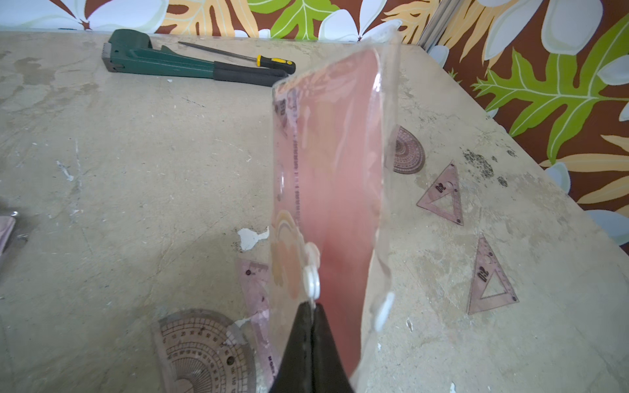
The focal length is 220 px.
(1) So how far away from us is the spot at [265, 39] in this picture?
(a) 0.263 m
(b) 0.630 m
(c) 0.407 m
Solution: c
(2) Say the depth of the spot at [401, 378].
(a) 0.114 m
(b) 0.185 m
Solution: b
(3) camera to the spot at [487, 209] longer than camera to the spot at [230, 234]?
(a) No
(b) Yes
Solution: b
